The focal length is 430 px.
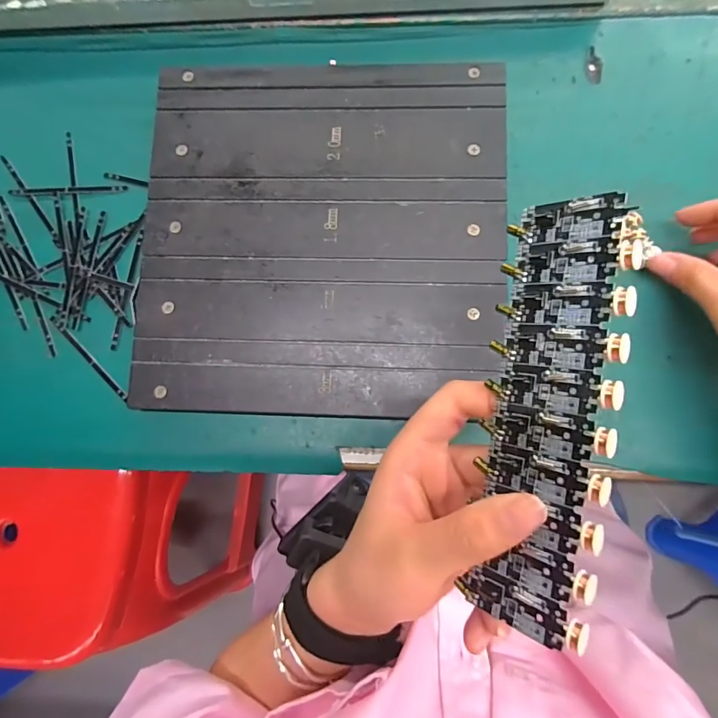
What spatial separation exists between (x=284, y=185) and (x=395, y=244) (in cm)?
8.1

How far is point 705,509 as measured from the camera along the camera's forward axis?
1.432 ft

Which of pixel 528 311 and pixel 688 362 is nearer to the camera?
pixel 528 311

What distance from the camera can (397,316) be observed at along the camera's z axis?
10.21 inches

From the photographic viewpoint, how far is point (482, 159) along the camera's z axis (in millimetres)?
269

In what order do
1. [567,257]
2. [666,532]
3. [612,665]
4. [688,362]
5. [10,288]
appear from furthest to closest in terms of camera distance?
[666,532]
[10,288]
[688,362]
[612,665]
[567,257]

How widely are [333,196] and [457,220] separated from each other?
79 millimetres

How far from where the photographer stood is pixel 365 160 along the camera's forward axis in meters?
0.273

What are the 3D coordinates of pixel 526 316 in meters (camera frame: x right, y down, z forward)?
(0.065, -0.017, 0.166)

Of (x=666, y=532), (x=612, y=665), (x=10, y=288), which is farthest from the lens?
(x=666, y=532)

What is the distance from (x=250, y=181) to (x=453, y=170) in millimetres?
129

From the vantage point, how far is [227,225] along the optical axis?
27.1cm

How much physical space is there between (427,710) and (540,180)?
305mm

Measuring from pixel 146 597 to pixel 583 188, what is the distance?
67.2cm

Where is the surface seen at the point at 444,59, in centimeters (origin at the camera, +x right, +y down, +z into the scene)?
(5.9, -20.5, 29.4)

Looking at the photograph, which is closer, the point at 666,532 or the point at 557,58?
the point at 557,58

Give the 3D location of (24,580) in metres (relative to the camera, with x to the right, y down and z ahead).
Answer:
(-0.391, 0.259, 0.500)

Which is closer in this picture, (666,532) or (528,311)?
(528,311)

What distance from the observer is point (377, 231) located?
10.56 inches

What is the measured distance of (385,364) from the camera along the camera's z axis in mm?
256

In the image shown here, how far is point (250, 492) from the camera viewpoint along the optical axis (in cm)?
82.5

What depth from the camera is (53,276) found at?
28.6 cm

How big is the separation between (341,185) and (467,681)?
11.31 inches
